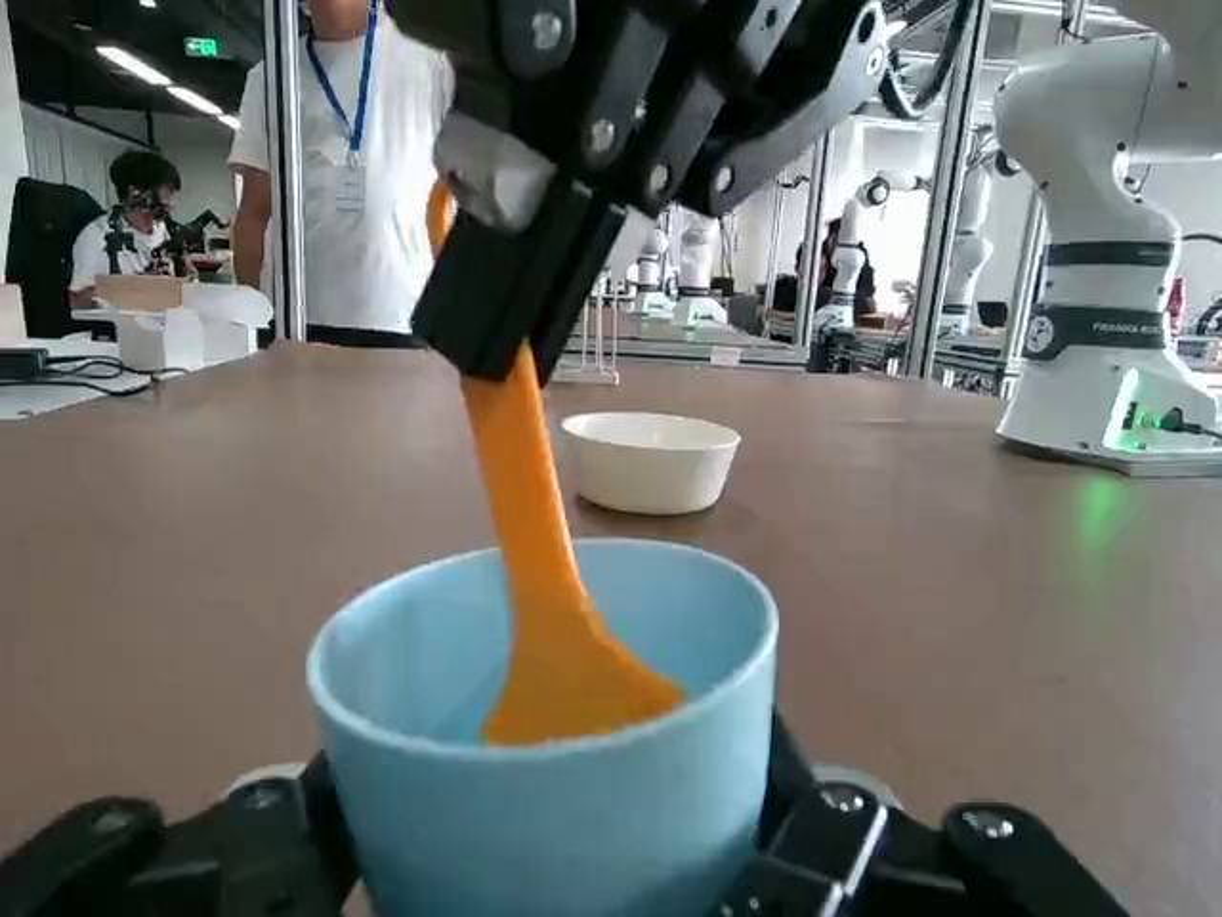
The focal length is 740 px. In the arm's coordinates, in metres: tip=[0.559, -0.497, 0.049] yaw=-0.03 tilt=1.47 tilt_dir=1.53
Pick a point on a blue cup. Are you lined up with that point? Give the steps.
Blue cup: at (545, 767)
Going straight down, the gripper lands at: (575, 709)
Offset right in the picture ≈ 0.000 m
Offset up in the picture ≈ -0.067 m
Picture right, in the arm's axes = (cos(yaw), sin(yaw)) = (cos(-0.03), sin(-0.03)) = (1.000, -0.030)
Picture up, in the arm's axes = (-sin(yaw), cos(yaw)) = (0.030, 1.000)
Move = offset right * picture right + offset up * picture up = 0.000 * (1.000, -0.030) + (-0.067) * (0.030, 1.000) = (-0.002, -0.067) m
New position = tip + move = (0.559, -0.497) + (-0.002, -0.067) = (0.557, -0.564) m
Length of the move = sqrt((-0.002)^2 + (-0.067)^2) = 0.067 m
Lined up (within 0.02 m)? 0.067 >= 0.02, so no
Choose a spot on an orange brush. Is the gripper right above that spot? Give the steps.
Orange brush: at (537, 556)
Going straight down, the gripper lands at: (575, 709)
Offset right in the picture ≈ -0.007 m
Offset up in the picture ≈ -0.018 m, ignoring height (the point only appears above the landing spot because of the viewpoint)
Picture right, in the arm's axes = (cos(yaw), sin(yaw)) = (cos(-0.03), sin(-0.03)) = (1.000, -0.030)
Picture up, in the arm's axes = (-sin(yaw), cos(yaw)) = (0.030, 1.000)
Move = offset right * picture right + offset up * picture up = -0.007 * (1.000, -0.030) + (-0.018) * (0.030, 1.000) = (-0.008, -0.018) m
New position = tip + move = (0.559, -0.497) + (-0.008, -0.018) = (0.551, -0.515) m
Length of the move = sqrt((-0.008)^2 + (-0.018)^2) = 0.01970 m
Lined up (within 0.02 m)? 0.01970 < 0.02, so yes
